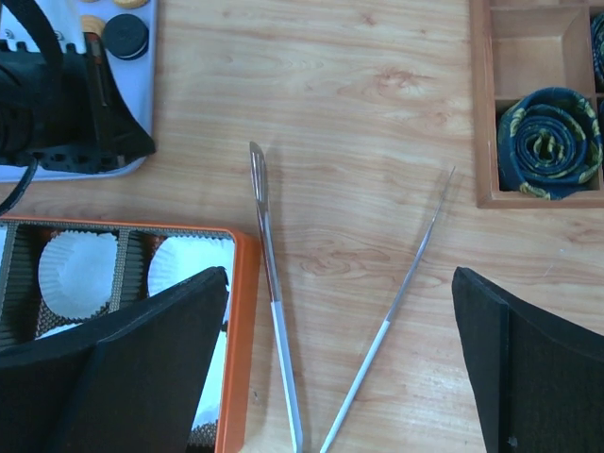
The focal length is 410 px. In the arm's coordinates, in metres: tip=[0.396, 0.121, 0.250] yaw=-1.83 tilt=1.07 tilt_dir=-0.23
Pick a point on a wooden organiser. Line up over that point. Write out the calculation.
Wooden organiser: at (531, 33)
Where the gripper would land: (363, 295)
Gap right in the picture ≈ 0.164 m
Gap up in the picture ≈ 0.246 m
Picture right, in the arm's axes = (cos(yaw), sin(yaw)) = (cos(-1.83), sin(-1.83)) = (-0.256, -0.967)
Picture up, in the arm's axes = (-sin(yaw), cos(yaw)) = (0.967, -0.256)
Move = gap right * picture right + gap up * picture up = 0.164 * (-0.256, -0.967) + 0.246 * (0.967, -0.256) = (0.196, -0.222) m
Goal = tip + move = (0.396, 0.121) + (0.196, -0.222) = (0.592, -0.101) m
Distance to move = sqrt(0.196^2 + (-0.222)^2) = 0.296 m
Lined up before the move (within 0.02 m)? 0.296 >= 0.02, so no
